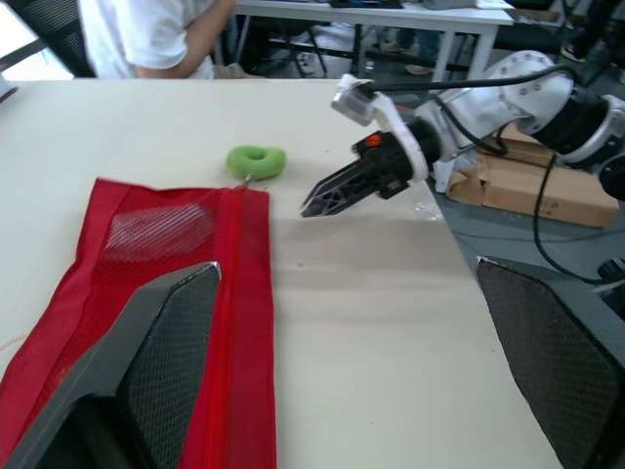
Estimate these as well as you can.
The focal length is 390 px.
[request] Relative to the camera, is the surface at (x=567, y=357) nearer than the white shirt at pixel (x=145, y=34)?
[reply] Yes.
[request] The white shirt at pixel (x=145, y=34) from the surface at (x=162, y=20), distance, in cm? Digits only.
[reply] 4.7
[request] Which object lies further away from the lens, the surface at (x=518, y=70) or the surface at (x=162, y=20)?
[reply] surface at (x=162, y=20)
